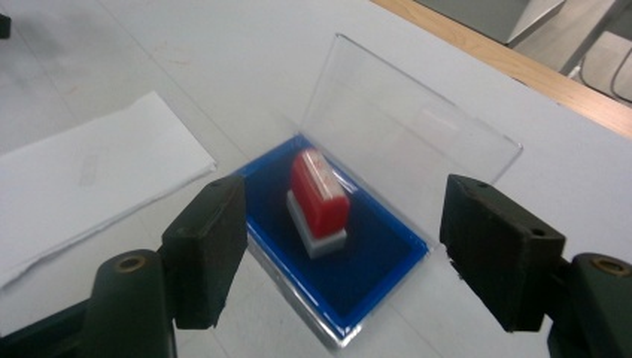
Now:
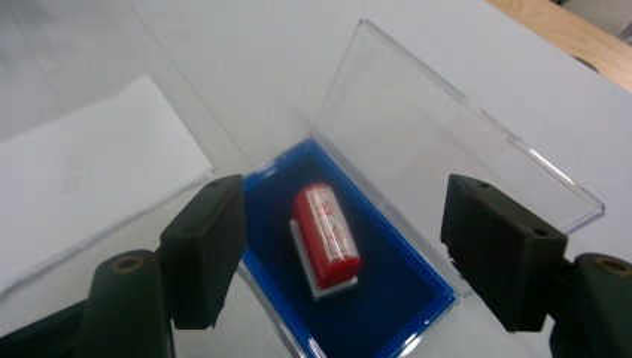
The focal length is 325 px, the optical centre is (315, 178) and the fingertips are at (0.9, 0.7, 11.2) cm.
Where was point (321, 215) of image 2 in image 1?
[313, 171]
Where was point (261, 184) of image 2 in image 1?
[258, 172]
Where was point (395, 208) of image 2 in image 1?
[374, 188]
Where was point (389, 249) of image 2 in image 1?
[371, 215]
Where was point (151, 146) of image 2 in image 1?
[159, 147]
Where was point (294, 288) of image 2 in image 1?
[292, 247]
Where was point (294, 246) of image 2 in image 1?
[290, 216]
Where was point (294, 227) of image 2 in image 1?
[290, 196]
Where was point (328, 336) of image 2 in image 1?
[324, 285]
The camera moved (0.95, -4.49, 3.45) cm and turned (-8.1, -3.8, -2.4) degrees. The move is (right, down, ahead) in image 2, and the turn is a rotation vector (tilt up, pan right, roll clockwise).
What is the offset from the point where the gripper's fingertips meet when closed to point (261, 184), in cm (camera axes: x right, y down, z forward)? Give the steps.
In image 1: (258, 172)
Lens distortion: small
Without the rotation = (258, 172) rotated by (8.1, 3.8, 2.4) degrees = (281, 124)
Disparity in y = 124 - 184 = -60 px
Pixels from centre = 124 - 178 = -54 px
Depth = (focal length * move down - pixels from centre * move ahead) / disparity = (325 * (-4.49) - (-54) * 3.45) / (-60) = (-1459.25 - (-186.3)) / (-60) = -1272.95 / (-60) = 21.2 cm
Right of the camera = (x - centre x) * depth / focal length = (261 - 315) * 21.2 / 325 = -3.5 cm
Down from the camera = (y - centre y) * depth / focal length = (184 - 178) * 21.2 / 325 = 0.4 cm
Offset = (right, down, depth) - fingertips = (-3.5, 0.4, 21.2) - (0.9, 0.7, 11.2) = (-4.4, -0.3, 10.0) cm
Would the fingertips close on that exact spot? no
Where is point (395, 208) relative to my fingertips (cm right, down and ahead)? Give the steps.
In image 1: (374, 188)
Lens distortion: small
Without the rotation = (374, 188) rotated by (8.1, 3.8, 2.4) degrees = (397, 145)
Disparity in y = 145 - 208 = -63 px
Pixels from centre = 145 - 178 = -33 px
Depth = (focal length * move down - pixels from centre * move ahead) / disparity = (325 * (-4.49) - (-33) * 3.45) / (-63) = (-1459.25 - (-113.85)) / (-63) = -1345.4 / (-63) = 21.4 cm
Right of the camera = (x - centre x) * depth / focal length = (395 - 315) * 21.4 / 325 = 5.3 cm
Down from the camera = (y - centre y) * depth / focal length = (208 - 178) * 21.4 / 325 = 2.0 cm
Offset = (right, down, depth) - fingertips = (5.3, 2.0, 21.4) - (0.9, 0.7, 11.2) = (4.4, 1.3, 10.2) cm
Would the fingertips close on that exact spot? no
